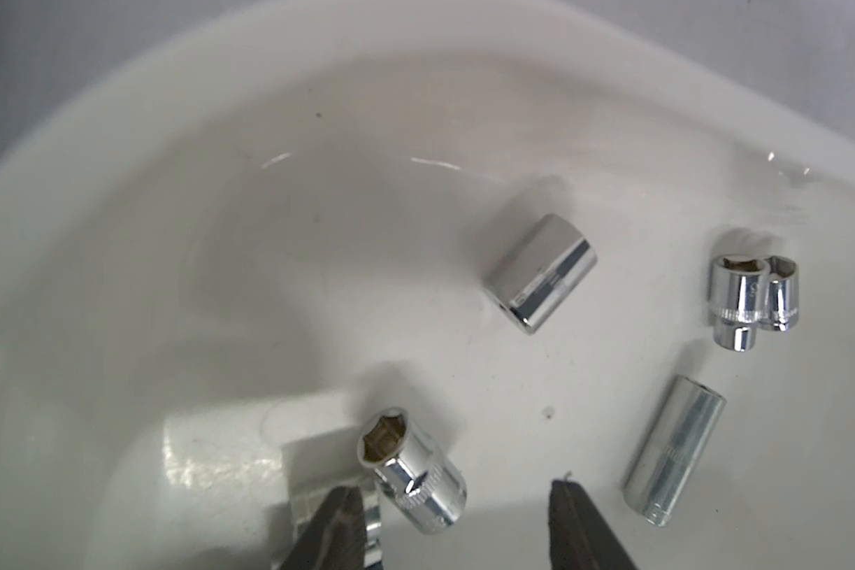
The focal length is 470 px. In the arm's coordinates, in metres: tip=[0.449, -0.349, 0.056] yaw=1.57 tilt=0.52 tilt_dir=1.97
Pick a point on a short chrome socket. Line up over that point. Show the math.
Short chrome socket: pixel (400, 454)
Where the gripper would land: (393, 430)
Offset right in the picture ≈ 0.000 m
Offset up in the picture ≈ -0.005 m
Picture right, in the arm's axes = (cos(yaw), sin(yaw)) = (cos(1.57), sin(1.57)) = (0.001, 1.000)
Picture up, in the arm's axes = (-sin(yaw), cos(yaw)) = (-1.000, 0.001)
Move = offset right × picture right + offset up × picture up = 0.000 × (0.001, 1.000) + (-0.005) × (-1.000, 0.001) = (0.005, 0.000) m
Goal = tip + move = (0.449, -0.349) + (0.005, 0.000) = (0.454, -0.349) m
Distance to move = √(0.005² + 0.000²) = 0.005 m
Lined up before the move (within 0.02 m)? 0.005 < 0.02, so yes
